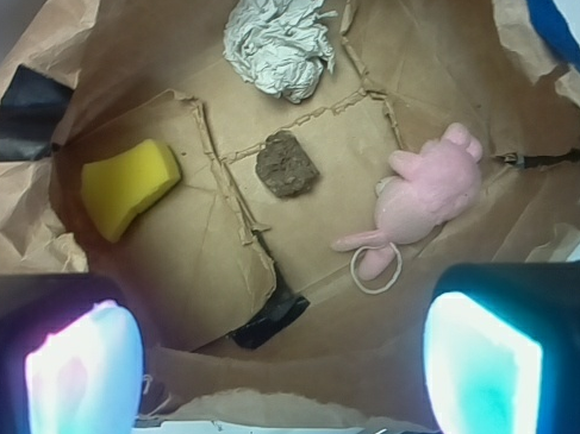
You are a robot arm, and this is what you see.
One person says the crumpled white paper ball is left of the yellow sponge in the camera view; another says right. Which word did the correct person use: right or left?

right

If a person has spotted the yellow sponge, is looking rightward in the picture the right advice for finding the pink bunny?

yes

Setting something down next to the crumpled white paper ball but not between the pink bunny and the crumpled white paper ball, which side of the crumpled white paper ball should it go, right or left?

left

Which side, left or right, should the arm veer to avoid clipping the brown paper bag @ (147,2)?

right

